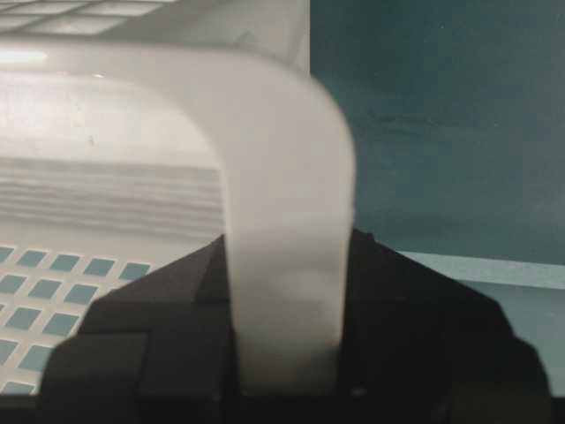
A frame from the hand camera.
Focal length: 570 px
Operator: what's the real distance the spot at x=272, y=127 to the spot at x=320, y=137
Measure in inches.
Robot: 0.3 inches
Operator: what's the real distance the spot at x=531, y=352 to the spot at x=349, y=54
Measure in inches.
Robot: 5.0 inches
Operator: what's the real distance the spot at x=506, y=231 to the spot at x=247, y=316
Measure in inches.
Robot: 6.0 inches
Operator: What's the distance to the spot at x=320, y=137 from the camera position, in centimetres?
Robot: 7.8 centimetres
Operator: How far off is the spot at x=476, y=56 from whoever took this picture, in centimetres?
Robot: 18.0 centimetres
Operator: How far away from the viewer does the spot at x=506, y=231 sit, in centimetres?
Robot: 21.5 centimetres
